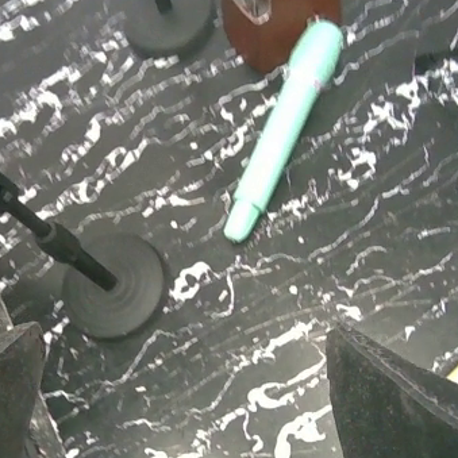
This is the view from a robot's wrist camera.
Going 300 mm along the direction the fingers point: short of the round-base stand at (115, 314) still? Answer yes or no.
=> no
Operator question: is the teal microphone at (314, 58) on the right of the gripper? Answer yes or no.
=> yes
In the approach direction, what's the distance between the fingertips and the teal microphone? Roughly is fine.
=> 401 mm
